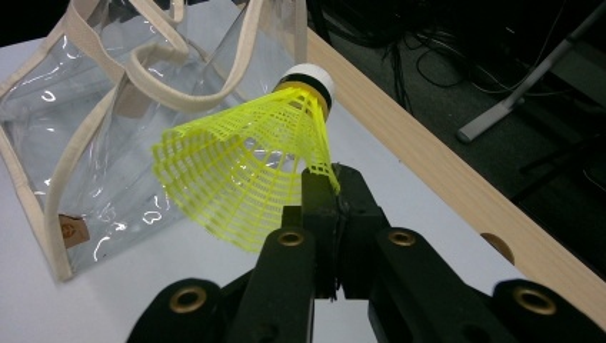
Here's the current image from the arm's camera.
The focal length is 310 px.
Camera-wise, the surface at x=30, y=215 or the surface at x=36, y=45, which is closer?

surface at x=30, y=215

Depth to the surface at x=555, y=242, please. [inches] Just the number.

14.7

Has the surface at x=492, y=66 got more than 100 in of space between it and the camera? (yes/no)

No.

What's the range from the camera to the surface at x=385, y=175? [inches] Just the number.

14.3

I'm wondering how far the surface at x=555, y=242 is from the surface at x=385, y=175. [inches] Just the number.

8.9

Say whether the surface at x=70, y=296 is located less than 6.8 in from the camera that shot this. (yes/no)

No.

